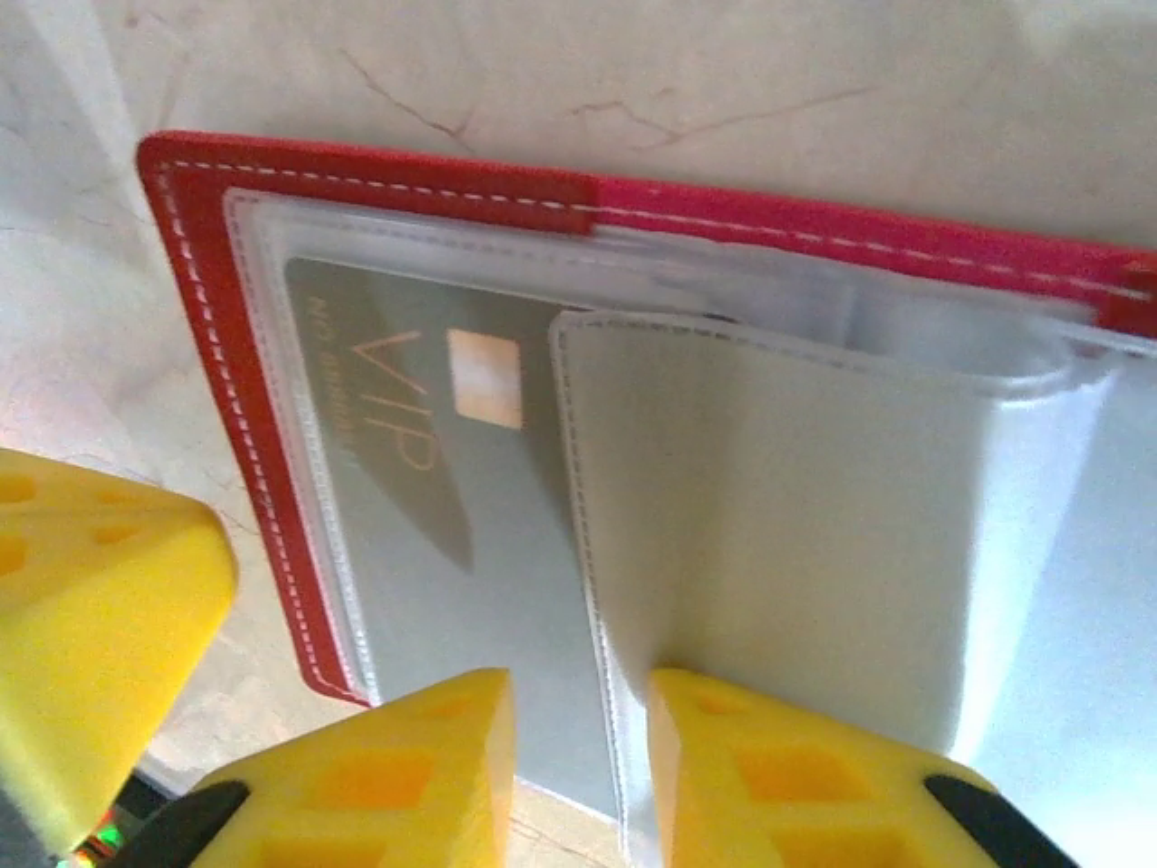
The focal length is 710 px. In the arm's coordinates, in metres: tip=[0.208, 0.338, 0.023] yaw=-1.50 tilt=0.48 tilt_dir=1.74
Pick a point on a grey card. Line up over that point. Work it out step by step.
Grey card: pixel (431, 380)
Spot straight below the gripper: (600, 674)
Error right in the image ≈ -0.021 m
Error up in the image ≈ 0.041 m
Image right, in the arm's axes = (cos(yaw), sin(yaw)) = (cos(-1.50), sin(-1.50)) = (0.071, -0.997)
Image up, in the arm's axes = (-sin(yaw), cos(yaw)) = (0.997, 0.071)
Move = error right × image right + error up × image up = -0.021 × (0.071, -0.997) + 0.041 × (0.997, 0.071) = (0.039, 0.024) m
Target = tip + move = (0.208, 0.338) + (0.039, 0.024) = (0.247, 0.362) m
Length of the move = √(0.039² + 0.024²) = 0.046 m
Lined up before the move (within 0.02 m)? 0.046 ≥ 0.02, so no
